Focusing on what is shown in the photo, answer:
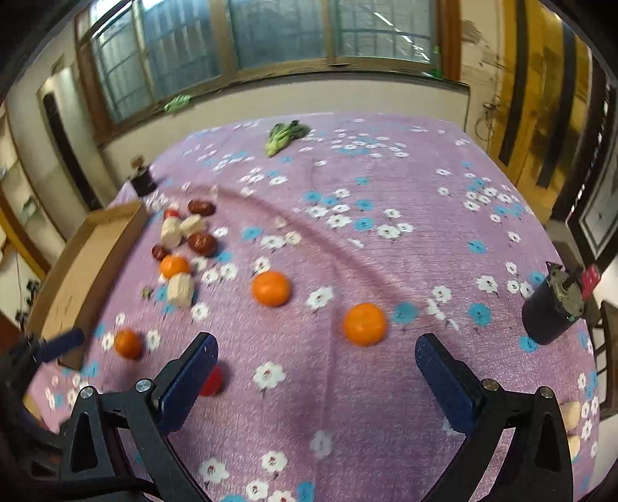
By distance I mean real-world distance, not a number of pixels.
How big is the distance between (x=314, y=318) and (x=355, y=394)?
0.07 metres

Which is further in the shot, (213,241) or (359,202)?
(359,202)

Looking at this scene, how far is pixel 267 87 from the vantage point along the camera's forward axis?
1.03 m

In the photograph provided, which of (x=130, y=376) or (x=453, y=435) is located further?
(x=130, y=376)

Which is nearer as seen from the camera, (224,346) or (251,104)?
(224,346)

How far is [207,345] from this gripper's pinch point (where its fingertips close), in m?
0.06

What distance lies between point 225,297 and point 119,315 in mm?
160

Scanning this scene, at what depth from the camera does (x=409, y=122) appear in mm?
529

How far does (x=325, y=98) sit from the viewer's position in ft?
3.50

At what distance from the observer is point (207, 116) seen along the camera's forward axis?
46.03 inches

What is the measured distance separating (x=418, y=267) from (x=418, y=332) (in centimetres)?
7.4

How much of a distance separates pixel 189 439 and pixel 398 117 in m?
0.79

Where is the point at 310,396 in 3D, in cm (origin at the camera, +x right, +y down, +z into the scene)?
(-0.3, 9.8, 16.1)

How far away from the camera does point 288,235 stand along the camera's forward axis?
0.27 metres

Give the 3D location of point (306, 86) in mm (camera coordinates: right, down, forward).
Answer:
(-50, -973, 1021)

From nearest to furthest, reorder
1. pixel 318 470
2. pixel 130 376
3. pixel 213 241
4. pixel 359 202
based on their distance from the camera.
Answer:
pixel 318 470 < pixel 130 376 < pixel 213 241 < pixel 359 202

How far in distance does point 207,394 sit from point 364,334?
0.440 ft

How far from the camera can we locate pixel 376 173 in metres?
0.35

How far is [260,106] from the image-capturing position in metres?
1.12

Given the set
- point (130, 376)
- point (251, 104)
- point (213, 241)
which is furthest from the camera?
point (251, 104)

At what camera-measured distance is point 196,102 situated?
42.78 inches

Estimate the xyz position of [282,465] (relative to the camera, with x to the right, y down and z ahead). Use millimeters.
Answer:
(-24, 143, 125)

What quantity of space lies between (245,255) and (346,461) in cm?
22.5

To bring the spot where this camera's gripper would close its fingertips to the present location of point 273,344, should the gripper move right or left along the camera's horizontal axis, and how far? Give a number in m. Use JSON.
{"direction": "left", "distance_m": 0.036}

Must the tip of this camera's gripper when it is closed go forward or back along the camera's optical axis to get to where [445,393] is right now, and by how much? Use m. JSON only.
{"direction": "back", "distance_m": 0.057}

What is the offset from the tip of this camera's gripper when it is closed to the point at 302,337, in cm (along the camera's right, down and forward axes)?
(-1.2, 2.3, 6.4)

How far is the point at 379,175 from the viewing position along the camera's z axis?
13.61 inches
